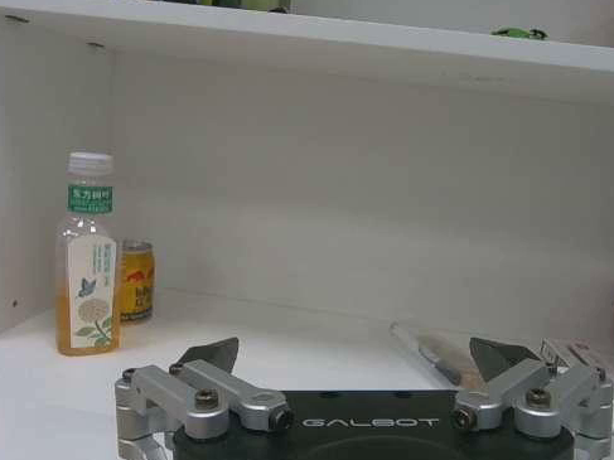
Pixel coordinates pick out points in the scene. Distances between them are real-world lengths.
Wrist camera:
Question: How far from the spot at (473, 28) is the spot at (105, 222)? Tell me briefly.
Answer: About 494 mm apart.

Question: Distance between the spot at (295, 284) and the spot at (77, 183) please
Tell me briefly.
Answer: Looks like 324 mm.

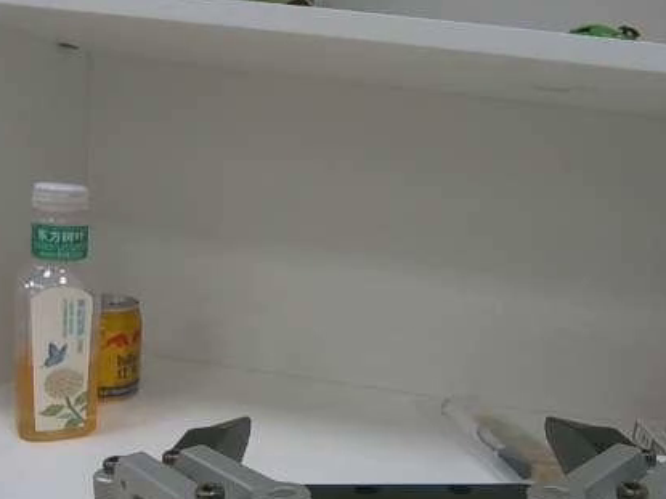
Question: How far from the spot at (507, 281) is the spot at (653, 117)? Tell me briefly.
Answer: About 218 mm apart.

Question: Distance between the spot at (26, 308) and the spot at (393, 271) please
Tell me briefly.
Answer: Looks like 355 mm.

